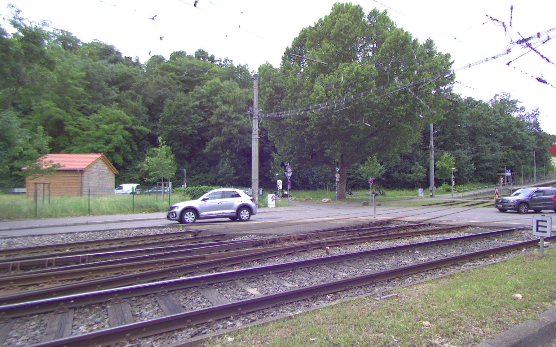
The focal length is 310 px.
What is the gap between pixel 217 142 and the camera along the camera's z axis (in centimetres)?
5102

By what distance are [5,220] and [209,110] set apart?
1927 inches

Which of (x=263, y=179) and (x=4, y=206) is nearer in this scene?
(x=4, y=206)

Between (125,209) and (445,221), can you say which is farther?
(125,209)

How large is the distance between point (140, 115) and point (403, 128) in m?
43.1

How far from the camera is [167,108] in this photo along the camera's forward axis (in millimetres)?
51408

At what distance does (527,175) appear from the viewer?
7689cm

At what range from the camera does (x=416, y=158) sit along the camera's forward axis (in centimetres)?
6101

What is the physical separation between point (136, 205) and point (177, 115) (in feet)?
106

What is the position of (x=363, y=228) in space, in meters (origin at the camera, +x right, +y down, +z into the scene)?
(3.35, 2.08, 12.00)

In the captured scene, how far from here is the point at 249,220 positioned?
45.7ft

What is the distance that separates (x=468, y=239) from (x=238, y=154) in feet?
148

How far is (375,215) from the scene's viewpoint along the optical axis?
15705 mm

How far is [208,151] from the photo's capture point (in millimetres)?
53587

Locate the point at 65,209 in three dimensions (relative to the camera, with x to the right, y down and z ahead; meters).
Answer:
(-13.16, 2.15, 18.91)

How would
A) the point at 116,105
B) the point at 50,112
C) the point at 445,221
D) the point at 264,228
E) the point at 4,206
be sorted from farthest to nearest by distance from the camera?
1. the point at 116,105
2. the point at 50,112
3. the point at 4,206
4. the point at 445,221
5. the point at 264,228

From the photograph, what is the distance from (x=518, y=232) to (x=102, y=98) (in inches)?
2518

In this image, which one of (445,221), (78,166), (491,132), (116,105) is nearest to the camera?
(445,221)

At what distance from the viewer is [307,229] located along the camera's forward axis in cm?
1090

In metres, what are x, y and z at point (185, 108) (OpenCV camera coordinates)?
(-15.96, -10.76, 52.92)

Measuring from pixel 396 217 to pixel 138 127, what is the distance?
47.5 m

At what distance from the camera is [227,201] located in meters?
14.3
